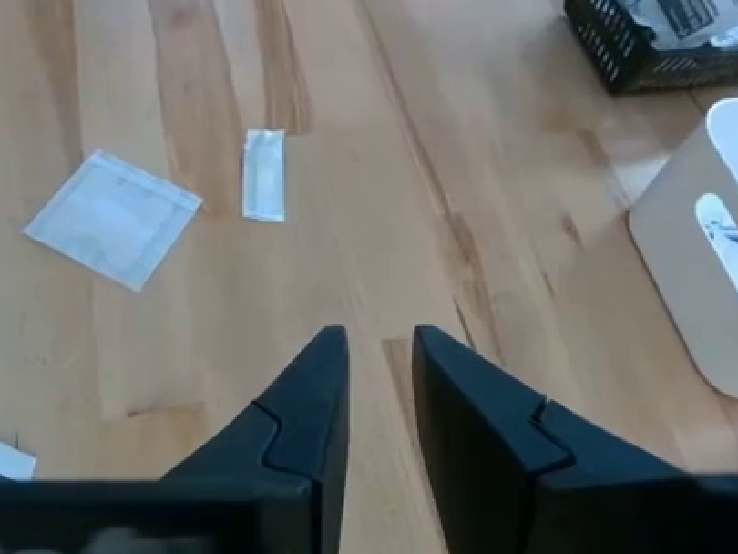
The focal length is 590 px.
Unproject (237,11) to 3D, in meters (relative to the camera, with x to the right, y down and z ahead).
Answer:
(-0.084, -0.170, 0.369)

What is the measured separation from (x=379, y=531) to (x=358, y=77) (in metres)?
0.26

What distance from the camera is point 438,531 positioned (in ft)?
0.85

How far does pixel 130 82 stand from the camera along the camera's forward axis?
32.9 centimetres

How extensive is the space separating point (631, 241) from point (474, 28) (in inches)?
7.00

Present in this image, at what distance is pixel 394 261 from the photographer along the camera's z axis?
0.31 metres

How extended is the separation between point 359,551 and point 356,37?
0.30 metres

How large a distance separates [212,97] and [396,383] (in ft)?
0.63

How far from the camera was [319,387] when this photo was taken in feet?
0.26

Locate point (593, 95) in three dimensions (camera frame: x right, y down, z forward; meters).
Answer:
(0.148, -0.120, 0.396)

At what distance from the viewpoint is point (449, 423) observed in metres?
0.09

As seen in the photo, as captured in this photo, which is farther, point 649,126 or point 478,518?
point 649,126

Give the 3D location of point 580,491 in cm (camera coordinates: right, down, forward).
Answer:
(1.8, 1.8, 5.3)

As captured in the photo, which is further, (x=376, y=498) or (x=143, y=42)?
(x=143, y=42)

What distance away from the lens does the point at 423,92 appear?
0.37 metres

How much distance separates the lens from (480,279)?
0.32m

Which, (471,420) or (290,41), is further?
(290,41)

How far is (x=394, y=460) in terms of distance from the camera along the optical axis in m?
0.27

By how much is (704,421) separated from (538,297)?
101 mm

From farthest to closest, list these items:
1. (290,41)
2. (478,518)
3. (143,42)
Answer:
(290,41) → (143,42) → (478,518)

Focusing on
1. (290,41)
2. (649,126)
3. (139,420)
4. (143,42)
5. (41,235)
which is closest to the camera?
(139,420)

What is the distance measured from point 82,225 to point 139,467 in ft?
0.40

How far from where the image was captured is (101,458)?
0.797ft
